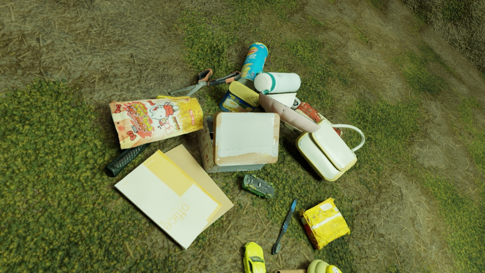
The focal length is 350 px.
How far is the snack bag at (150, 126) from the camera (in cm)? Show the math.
Opposite edges: (115, 127), (200, 106)
True size across the line of sight ≈ 21.3 cm
Size in pixels = √((200 - 115)² + (127 - 106)²) = 88 px
Distance = focal length × true size / size in pixels = 350 × 21.3 / 88 = 84.7 cm
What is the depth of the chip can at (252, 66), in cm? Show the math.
Opposite edges: (261, 43), (246, 86)
True size across the line of sight ≈ 15.1 cm
Size in pixels = √((261 - 246)² + (86 - 43)²) = 46 px
Distance = focal length × true size / size in pixels = 350 × 15.1 / 46 = 114.9 cm
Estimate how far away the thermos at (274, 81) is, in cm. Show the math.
Opposite edges: (253, 83), (300, 82)
True size across the line of sight ≈ 15.2 cm
Size in pixels = √((300 - 253)² + (83 - 82)²) = 47 px
Distance = focal length × true size / size in pixels = 350 × 15.2 / 47 = 113.2 cm
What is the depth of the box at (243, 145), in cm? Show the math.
Opposite edges: (198, 142), (278, 142)
True size across the line of sight ≈ 20.5 cm
Size in pixels = 278 - 198 = 80 px
Distance = focal length × true size / size in pixels = 350 × 20.5 / 80 = 89.7 cm
